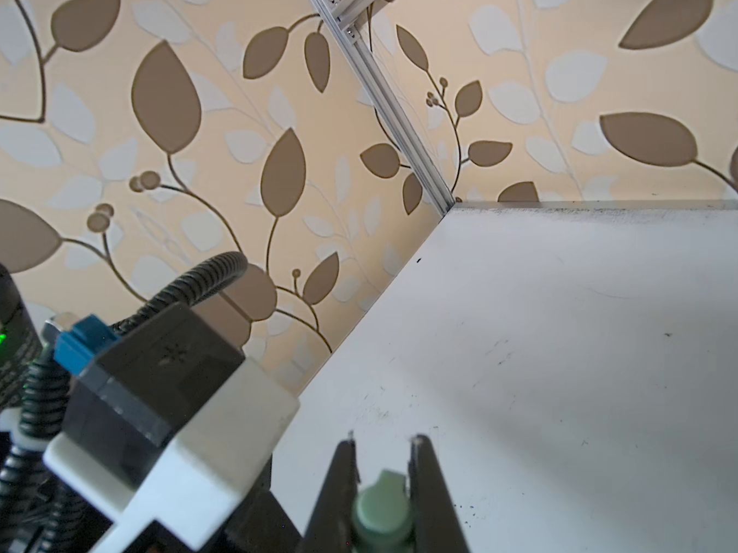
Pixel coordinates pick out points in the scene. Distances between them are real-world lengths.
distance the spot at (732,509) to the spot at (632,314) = 18.0 cm
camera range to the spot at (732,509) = 26.2 cm
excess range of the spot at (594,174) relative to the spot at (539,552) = 22.0 cm
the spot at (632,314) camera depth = 39.7 cm
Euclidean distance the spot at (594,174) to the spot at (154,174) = 68.8 cm
